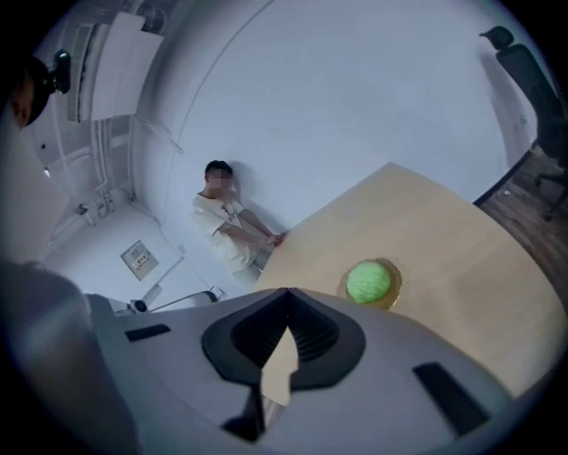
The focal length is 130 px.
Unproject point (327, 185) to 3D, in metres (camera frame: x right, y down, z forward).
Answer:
(0.267, -0.261, 0.828)

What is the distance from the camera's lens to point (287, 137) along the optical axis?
0.739 metres

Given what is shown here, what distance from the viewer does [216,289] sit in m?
2.464

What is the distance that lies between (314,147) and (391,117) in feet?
1.596

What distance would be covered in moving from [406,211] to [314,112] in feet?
2.269

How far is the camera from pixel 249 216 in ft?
3.685

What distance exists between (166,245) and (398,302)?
11.604 ft

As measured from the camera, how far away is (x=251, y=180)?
977 mm

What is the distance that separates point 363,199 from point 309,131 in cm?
49.4

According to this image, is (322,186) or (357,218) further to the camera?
(322,186)

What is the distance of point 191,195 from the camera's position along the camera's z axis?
1.282 meters

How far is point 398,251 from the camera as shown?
0.281 meters

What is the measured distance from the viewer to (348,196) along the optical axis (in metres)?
0.724

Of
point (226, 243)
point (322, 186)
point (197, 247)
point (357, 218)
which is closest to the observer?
point (357, 218)

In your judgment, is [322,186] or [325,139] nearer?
[325,139]

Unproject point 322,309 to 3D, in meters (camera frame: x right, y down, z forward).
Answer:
(0.022, 0.051, 0.072)

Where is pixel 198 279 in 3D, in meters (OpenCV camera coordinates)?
(-1.890, 1.165, 2.490)

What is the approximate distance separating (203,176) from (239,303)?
134.8 cm

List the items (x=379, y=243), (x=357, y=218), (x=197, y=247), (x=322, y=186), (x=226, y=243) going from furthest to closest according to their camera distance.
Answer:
(x=197, y=247) > (x=226, y=243) > (x=322, y=186) > (x=357, y=218) > (x=379, y=243)

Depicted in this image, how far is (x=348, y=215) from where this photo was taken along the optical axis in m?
0.590

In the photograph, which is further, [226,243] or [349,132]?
[226,243]

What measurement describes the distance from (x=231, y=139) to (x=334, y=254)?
100.2cm

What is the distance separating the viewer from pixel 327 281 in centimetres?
40.3
